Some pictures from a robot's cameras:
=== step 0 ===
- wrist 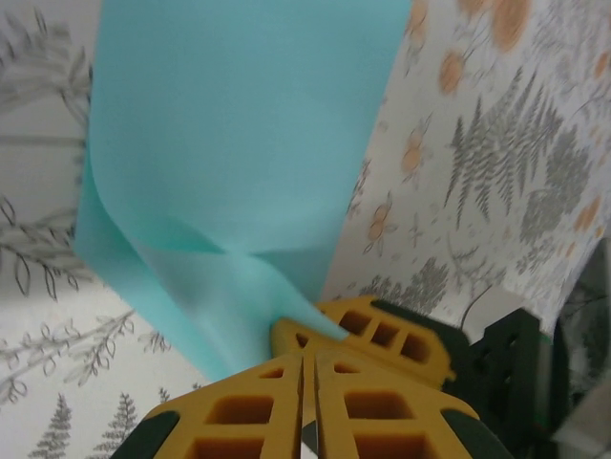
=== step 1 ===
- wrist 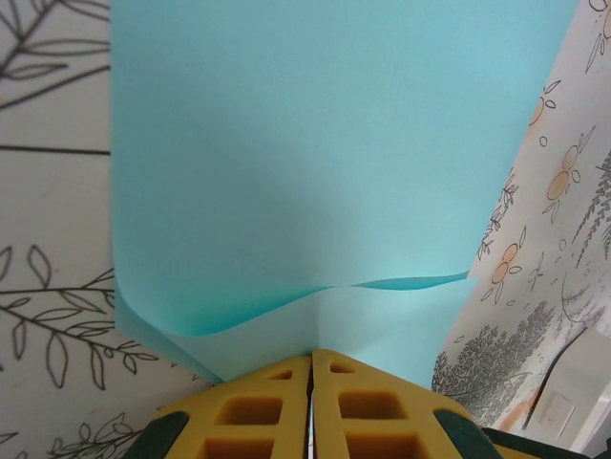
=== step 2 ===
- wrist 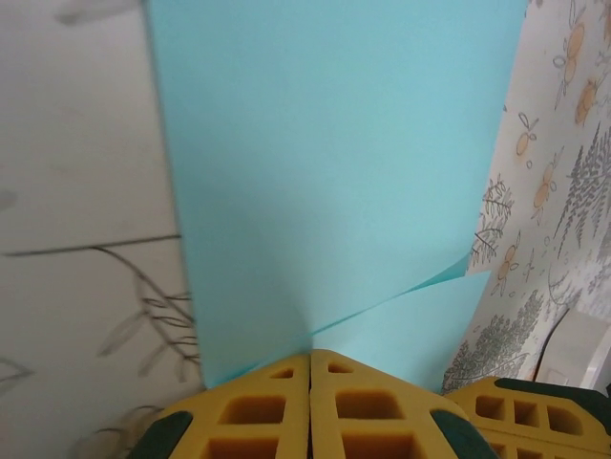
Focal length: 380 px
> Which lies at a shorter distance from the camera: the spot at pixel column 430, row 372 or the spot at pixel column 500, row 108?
The spot at pixel column 500, row 108
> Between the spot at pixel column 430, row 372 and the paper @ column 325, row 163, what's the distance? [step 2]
0.111 meters
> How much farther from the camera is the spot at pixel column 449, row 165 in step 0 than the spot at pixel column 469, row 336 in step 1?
0.057 meters
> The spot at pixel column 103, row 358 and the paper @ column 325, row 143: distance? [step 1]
0.053 meters
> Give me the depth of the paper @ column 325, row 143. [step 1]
0.069 meters
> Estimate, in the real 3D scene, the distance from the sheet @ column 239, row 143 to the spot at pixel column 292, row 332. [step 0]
0.069 meters
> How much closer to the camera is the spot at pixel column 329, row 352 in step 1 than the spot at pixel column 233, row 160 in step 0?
0.027 meters
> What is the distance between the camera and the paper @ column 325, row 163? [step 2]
0.076 meters
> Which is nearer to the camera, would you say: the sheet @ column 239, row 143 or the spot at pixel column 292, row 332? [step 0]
The sheet @ column 239, row 143
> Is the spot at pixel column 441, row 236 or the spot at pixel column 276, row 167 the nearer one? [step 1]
The spot at pixel column 276, row 167
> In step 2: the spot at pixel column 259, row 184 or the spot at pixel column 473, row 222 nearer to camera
The spot at pixel column 259, row 184
